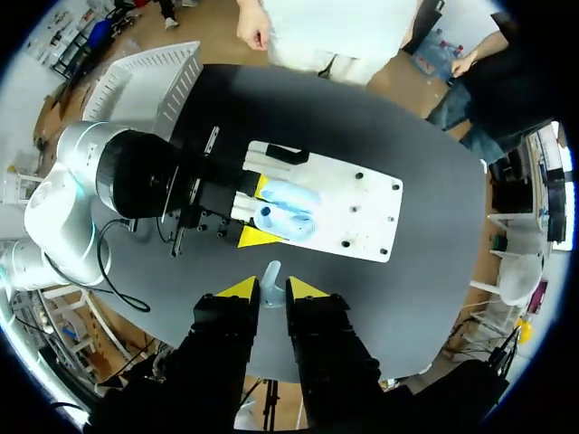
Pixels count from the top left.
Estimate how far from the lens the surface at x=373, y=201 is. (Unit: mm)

312 millimeters

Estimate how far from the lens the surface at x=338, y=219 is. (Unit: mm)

313 millimeters

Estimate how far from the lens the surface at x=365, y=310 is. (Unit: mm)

315 millimeters

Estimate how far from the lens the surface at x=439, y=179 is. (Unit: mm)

317 millimeters

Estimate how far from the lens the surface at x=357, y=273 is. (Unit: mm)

316 millimeters

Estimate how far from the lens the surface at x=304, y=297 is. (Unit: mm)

87 millimeters

